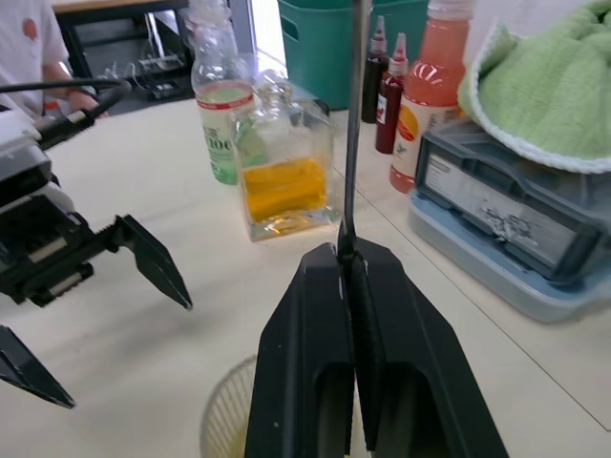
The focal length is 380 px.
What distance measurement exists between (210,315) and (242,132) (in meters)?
0.156

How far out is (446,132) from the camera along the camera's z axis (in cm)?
34.4

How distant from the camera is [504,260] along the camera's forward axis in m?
0.302

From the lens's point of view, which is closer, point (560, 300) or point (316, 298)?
point (316, 298)

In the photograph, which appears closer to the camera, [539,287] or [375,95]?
[539,287]

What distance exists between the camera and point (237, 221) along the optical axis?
1.314 ft

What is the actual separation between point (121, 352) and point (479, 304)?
0.289 metres

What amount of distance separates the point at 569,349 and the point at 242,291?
10.28 inches

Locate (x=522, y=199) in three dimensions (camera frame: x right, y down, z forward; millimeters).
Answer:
(164, -20, 281)

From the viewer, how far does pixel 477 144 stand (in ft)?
1.048

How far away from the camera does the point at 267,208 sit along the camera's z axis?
0.358 meters

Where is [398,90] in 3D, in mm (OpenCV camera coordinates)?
(110, -161, 441)

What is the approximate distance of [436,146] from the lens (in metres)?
0.341

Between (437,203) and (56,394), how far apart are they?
1.050ft

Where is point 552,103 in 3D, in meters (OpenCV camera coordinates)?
(0.185, -0.092, 0.277)

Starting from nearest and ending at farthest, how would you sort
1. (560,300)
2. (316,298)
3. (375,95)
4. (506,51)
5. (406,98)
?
(316,298) → (560,300) → (506,51) → (406,98) → (375,95)

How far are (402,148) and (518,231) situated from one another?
155 mm

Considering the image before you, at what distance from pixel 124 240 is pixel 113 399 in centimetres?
11.3

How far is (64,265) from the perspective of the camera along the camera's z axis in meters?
0.212

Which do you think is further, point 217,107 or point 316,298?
point 217,107

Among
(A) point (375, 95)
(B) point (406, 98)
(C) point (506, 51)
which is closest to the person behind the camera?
(C) point (506, 51)

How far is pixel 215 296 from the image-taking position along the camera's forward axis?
0.323 m

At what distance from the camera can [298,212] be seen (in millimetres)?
368
